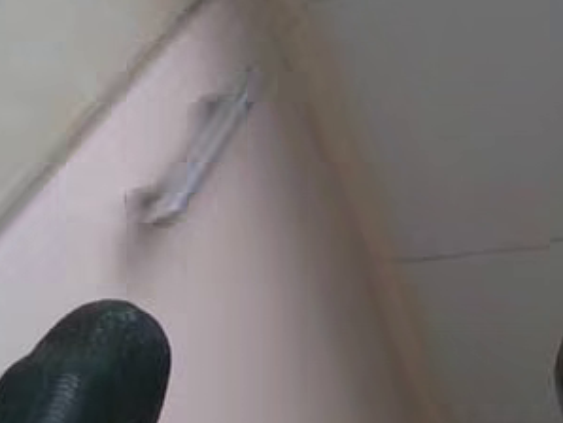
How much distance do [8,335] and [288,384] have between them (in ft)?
0.843

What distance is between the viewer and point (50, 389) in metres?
0.074

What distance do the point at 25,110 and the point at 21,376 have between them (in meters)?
0.248

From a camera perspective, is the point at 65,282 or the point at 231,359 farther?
the point at 231,359

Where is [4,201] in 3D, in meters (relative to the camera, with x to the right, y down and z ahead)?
(-0.103, -0.004, 0.293)

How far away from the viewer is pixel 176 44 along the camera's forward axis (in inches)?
16.45

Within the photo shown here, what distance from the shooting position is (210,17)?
45.7cm

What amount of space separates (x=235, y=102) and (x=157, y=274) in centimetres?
13.1

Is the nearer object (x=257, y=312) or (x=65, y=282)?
(x=65, y=282)

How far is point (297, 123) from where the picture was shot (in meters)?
0.568

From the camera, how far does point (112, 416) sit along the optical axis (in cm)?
8.0

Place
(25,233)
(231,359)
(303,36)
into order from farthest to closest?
(303,36) > (231,359) > (25,233)

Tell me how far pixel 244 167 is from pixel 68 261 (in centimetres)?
17.8

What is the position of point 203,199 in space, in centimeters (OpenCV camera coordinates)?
(-4.3, -0.6, 43.1)

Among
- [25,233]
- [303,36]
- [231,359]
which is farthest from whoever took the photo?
[303,36]

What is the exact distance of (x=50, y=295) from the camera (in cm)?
31.1

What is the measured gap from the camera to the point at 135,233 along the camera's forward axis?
370 millimetres

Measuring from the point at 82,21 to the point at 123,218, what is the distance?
8.9 cm

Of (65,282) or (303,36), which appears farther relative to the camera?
(303,36)

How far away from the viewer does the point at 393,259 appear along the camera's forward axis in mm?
732

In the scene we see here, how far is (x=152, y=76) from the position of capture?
1.296ft

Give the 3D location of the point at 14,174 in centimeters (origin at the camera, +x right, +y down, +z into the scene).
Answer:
(-10.2, -1.4, 29.8)

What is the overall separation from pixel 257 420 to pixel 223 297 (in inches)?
3.38
